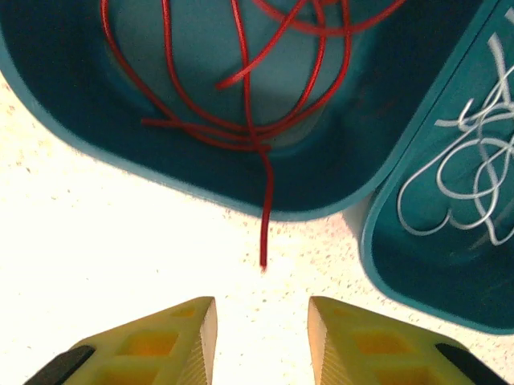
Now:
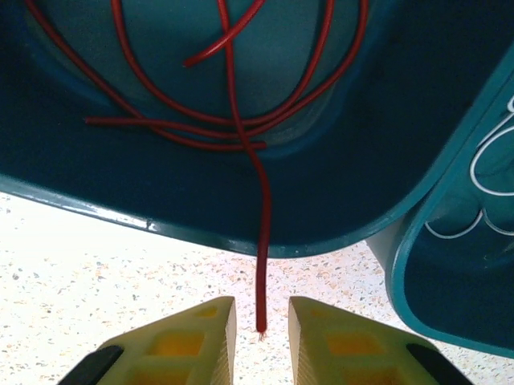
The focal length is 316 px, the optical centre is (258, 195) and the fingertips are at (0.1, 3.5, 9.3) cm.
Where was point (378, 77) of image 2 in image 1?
[357, 98]
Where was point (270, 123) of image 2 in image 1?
[275, 131]
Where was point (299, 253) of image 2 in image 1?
[292, 217]
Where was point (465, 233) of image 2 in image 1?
[435, 231]
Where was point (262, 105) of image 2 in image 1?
[270, 117]
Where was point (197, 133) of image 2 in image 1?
[219, 135]
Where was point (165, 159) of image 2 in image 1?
[195, 152]
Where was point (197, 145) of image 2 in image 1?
[219, 144]
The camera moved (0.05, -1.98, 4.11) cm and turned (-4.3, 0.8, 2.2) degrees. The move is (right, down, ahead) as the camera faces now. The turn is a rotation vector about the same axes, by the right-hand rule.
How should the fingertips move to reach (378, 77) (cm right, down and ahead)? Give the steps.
In image 1: (357, 98)
Lens distortion: small
Corrected for the turn = (357, 98) rotated by (4.3, -0.8, -2.2) degrees = (350, 68)
Parallax in x = 350 - 378 = -28 px
Pixels from centre = 350 - 258 = 92 px
Depth = (focal length * move right - pixels from centre * move ahead) / parallax = (316 * 0.05 - 92 * 4.11) / (-28) = (15.8 - 378.12) / (-28) = -362.32 / (-28) = 12.9 cm
Right of the camera = (x - centre x) * depth / focal length = (378 - 258) * 12.9 / 316 = 4.9 cm
Down from the camera = (y - centre y) * depth / focal length = (77 - 195) * 12.9 / 316 = -4.8 cm
From the fingertips = (right, down, depth) - fingertips = (4.9, -4.8, 12.9) - (0.1, 3.5, 9.3) = (4.8, -8.3, 3.6) cm
Would the fingertips close on that exact spot? no
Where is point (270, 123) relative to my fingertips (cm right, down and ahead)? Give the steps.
In image 1: (275, 131)
Lens distortion: small
Corrected for the turn = (275, 131) rotated by (4.3, -0.8, -2.2) degrees = (268, 105)
Parallax in y = 105 - 123 = -18 px
Pixels from centre = 105 - 195 = -90 px
Depth = (focal length * move down - pixels from centre * move ahead) / parallax = (316 * (-1.98) - (-90) * 4.11) / (-18) = (-625.68 - (-369.9)) / (-18) = -255.78 / (-18) = 14.2 cm
Right of the camera = (x - centre x) * depth / focal length = (270 - 258) * 14.2 / 316 = 0.5 cm
Down from the camera = (y - centre y) * depth / focal length = (123 - 195) * 14.2 / 316 = -3.2 cm
From the fingertips = (right, down, depth) - fingertips = (0.5, -3.2, 14.2) - (0.1, 3.5, 9.3) = (0.4, -6.7, 4.9) cm
Would the fingertips close on that exact spot? no
